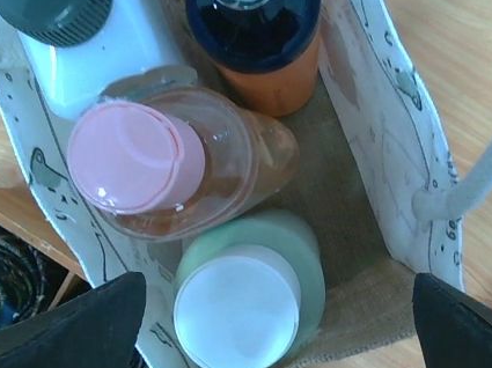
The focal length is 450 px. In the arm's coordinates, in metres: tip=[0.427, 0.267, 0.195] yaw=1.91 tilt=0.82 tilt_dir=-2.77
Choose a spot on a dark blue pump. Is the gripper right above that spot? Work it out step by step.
Dark blue pump: at (254, 13)
Spot straight below the gripper: (280, 275)
Offset right in the picture ≈ -0.009 m
Offset up in the picture ≈ 0.093 m
Picture right, in the arm's axes = (cos(yaw), sin(yaw)) = (cos(1.91), sin(1.91)) = (-0.333, 0.943)
Picture up, in the arm's axes = (-sin(yaw), cos(yaw)) = (-0.943, -0.333)
Move = offset right · picture right + offset up · picture up = -0.009 · (-0.333, 0.943) + 0.093 · (-0.943, -0.333) = (-0.085, -0.039) m
Goal = tip + move = (0.427, 0.267) + (-0.085, -0.039) = (0.342, 0.228) m
Length of the move = √((-0.085)² + (-0.039)²) = 0.094 m
Lined up (within 0.02 m)? 0.094 ≥ 0.02, so no
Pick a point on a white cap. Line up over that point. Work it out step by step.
White cap: at (240, 310)
Spot straight below the gripper: (280, 275)
Offset right in the picture ≈ -0.015 m
Offset up in the picture ≈ -0.013 m
Picture right, in the arm's axes = (cos(yaw), sin(yaw)) = (cos(1.91), sin(1.91)) = (-0.333, 0.943)
Picture up, in the arm's axes = (-sin(yaw), cos(yaw)) = (-0.943, -0.333)
Move = offset right · picture right + offset up · picture up = -0.015 · (-0.333, 0.943) + (-0.013) · (-0.943, -0.333) = (0.017, -0.010) m
Goal = tip + move = (0.427, 0.267) + (0.017, -0.010) = (0.444, 0.257) m
Length of the move = √(0.017² + (-0.010)²) = 0.01972 m
Lined up to begin with (within 0.02 m)? 0.01972 < 0.02, so yes
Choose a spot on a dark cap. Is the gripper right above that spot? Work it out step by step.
Dark cap: at (57, 1)
Spot straight below the gripper: (280, 275)
Offset right in the picture ≈ -0.067 m
Offset up in the picture ≈ 0.088 m
Picture right, in the arm's axes = (cos(yaw), sin(yaw)) = (cos(1.91), sin(1.91)) = (-0.333, 0.943)
Picture up, in the arm's axes = (-sin(yaw), cos(yaw)) = (-0.943, -0.333)
Move = offset right · picture right + offset up · picture up = -0.067 · (-0.333, 0.943) + 0.088 · (-0.943, -0.333) = (-0.061, -0.092) m
Goal = tip + move = (0.427, 0.267) + (-0.061, -0.092) = (0.366, 0.175) m
Length of the move = √((-0.061)² + (-0.092)²) = 0.110 m
Lined up (within 0.02 m)? 0.110 ≥ 0.02, so no
